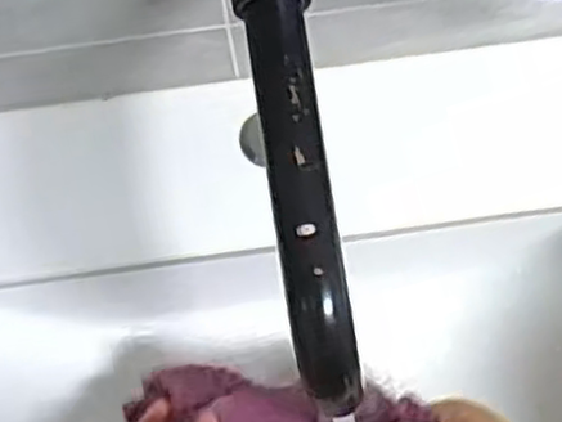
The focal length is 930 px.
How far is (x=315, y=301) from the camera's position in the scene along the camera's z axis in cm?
33.0

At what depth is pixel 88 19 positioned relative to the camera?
47.8cm

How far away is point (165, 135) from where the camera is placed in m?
0.55

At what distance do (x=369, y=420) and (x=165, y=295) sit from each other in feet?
0.73

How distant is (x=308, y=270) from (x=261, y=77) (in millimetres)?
78

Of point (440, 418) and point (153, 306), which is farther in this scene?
point (153, 306)

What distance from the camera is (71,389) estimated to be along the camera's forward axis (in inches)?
24.92

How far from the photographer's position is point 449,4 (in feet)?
1.65

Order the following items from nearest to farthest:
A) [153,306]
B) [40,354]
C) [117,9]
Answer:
[117,9] → [40,354] → [153,306]

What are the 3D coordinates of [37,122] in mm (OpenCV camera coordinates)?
(-145, -53, 557)

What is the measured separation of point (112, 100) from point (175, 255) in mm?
99

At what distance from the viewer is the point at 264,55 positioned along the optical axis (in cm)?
35.3

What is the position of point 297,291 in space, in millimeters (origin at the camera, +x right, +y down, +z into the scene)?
(6, 29, 332)

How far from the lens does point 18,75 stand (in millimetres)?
538

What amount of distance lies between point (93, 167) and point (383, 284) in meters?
0.23

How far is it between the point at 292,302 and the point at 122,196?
241mm

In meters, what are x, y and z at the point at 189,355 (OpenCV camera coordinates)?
(-0.066, 0.105, 0.678)

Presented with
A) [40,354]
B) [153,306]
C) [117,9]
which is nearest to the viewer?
[117,9]

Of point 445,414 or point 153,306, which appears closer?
point 445,414

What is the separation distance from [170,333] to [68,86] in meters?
0.21

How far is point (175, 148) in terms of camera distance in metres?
0.55

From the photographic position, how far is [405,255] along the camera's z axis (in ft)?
2.18
